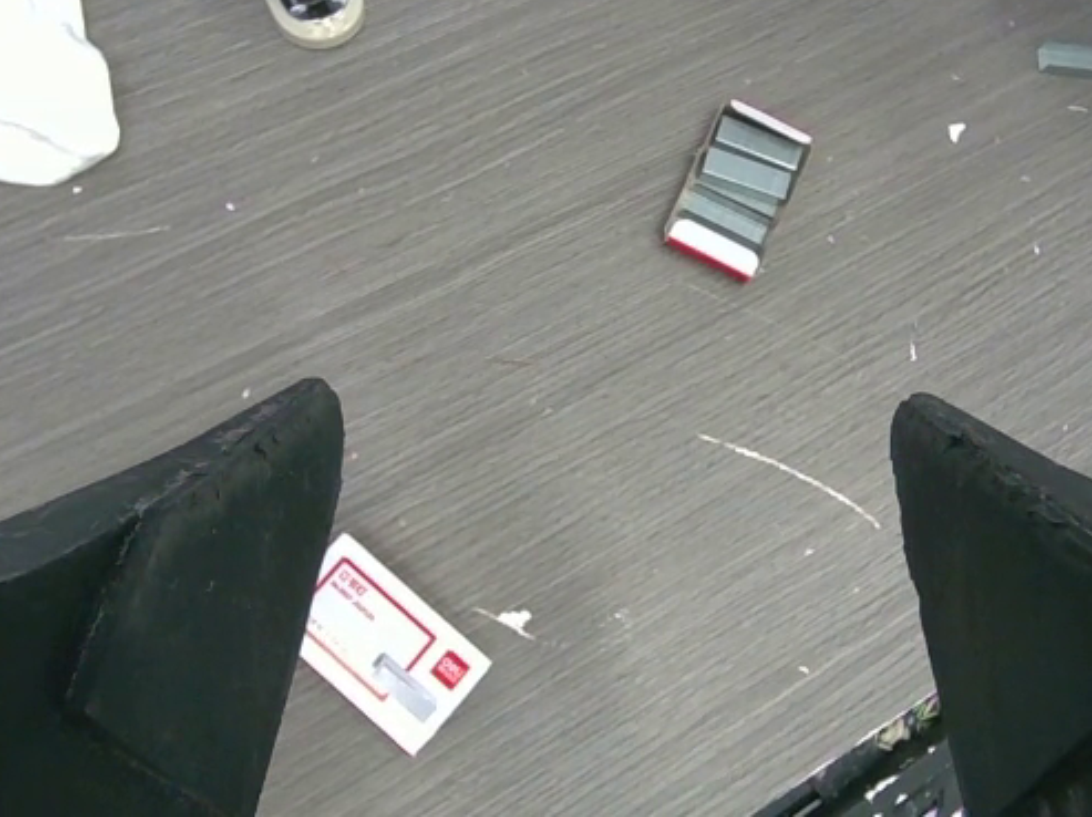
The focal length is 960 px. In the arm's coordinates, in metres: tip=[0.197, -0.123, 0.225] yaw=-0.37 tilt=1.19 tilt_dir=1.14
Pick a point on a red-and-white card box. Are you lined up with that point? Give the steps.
Red-and-white card box: pixel (388, 652)
Spot straight below the gripper: (525, 520)
Offset right in the picture ≈ -0.045 m
Offset up in the picture ≈ -0.045 m
Picture right, in the arm's axes = (cos(yaw), sin(yaw)) = (cos(-0.37), sin(-0.37)) = (0.932, -0.362)
Picture up, in the arm's axes = (-sin(yaw), cos(yaw)) = (0.362, 0.932)
Move = offset right * picture right + offset up * picture up = -0.045 * (0.932, -0.362) + (-0.045) * (0.362, 0.932) = (-0.058, -0.026) m
Goal = tip + move = (0.197, -0.123) + (-0.058, -0.026) = (0.139, -0.149) m
Length of the move = sqrt((-0.058)^2 + (-0.026)^2) = 0.064 m
Lined up (within 0.02 m)? 0.064 >= 0.02, so no
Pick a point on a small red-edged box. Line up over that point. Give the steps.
Small red-edged box: pixel (754, 153)
Spot straight below the gripper: (525, 520)
Offset right in the picture ≈ 0.089 m
Offset up in the picture ≈ 0.149 m
Picture right, in the arm's axes = (cos(yaw), sin(yaw)) = (cos(-0.37), sin(-0.37)) = (0.932, -0.362)
Picture up, in the arm's axes = (-sin(yaw), cos(yaw)) = (0.362, 0.932)
Move = offset right * picture right + offset up * picture up = 0.089 * (0.932, -0.362) + 0.149 * (0.362, 0.932) = (0.137, 0.107) m
Goal = tip + move = (0.197, -0.123) + (0.137, 0.107) = (0.334, -0.016) m
Length of the move = sqrt(0.137^2 + 0.107^2) = 0.174 m
Lined up to begin with (within 0.02 m)? 0.174 >= 0.02, so no
